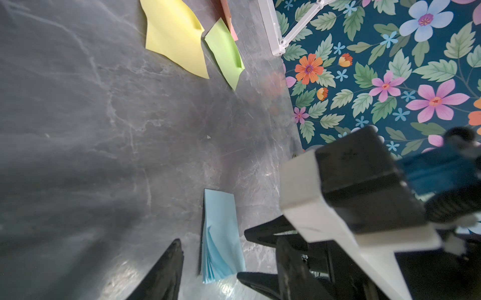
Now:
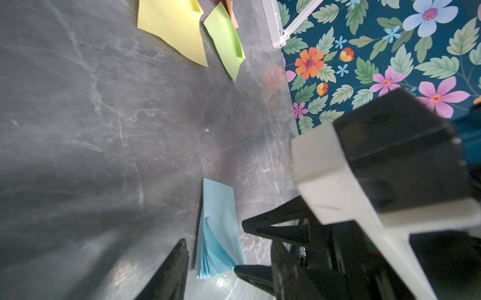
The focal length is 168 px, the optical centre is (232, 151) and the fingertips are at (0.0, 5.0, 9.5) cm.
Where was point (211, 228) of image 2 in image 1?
[213, 238]
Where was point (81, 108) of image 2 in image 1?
[99, 122]
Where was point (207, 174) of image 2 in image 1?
[208, 177]
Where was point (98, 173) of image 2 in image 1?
[113, 177]
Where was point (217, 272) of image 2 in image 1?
[220, 277]
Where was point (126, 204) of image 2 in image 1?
[136, 204]
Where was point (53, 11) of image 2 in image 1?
[77, 41]
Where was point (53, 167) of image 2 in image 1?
[77, 172]
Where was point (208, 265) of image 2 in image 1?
[212, 271]
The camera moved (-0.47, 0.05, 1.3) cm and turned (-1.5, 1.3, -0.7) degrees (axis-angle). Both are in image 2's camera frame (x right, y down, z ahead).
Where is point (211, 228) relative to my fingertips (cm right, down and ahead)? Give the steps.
Same point in image 1: (213, 238)
Lens distortion: small
With the camera's turn undone = (213, 238) rotated by (1.5, -1.3, 0.7) degrees = (208, 232)
Parallax in y = 232 − 228 = 4 px, too small to triangulate
Depth ≈ 15.5 cm
Right of the camera ≈ -2.0 cm
Down from the camera ≈ 6.7 cm
Offset = (right, down, depth) − fingertips = (-2.0, 6.7, 15.5) − (0.0, 5.0, 9.5) = (-2.0, 1.7, 6.0) cm
Between the fingers? no
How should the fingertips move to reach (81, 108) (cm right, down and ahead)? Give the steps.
Same point in image 1: (99, 122)
Lens distortion: small
With the camera's turn undone = (99, 122) rotated by (1.5, -1.3, 0.7) degrees = (92, 115)
Parallax in x = 92 − 81 = 11 px
Pixels from centre = 92 − 232 = -140 px
Depth = (focal length × move right − pixels from centre × move ahead) / parallax = (168 × (-0.47) − (-140) × 1.3) / 11 = (-78.96 − (-182)) / 11 = 103.04 / 11 = 9.4 cm
Right of the camera ≈ -8.4 cm
Down from the camera ≈ -2.2 cm
Offset = (right, down, depth) − fingertips = (-8.4, -2.2, 9.4) − (0.0, 5.0, 9.5) = (-8.4, -7.2, -0.1) cm
Between the fingers? no
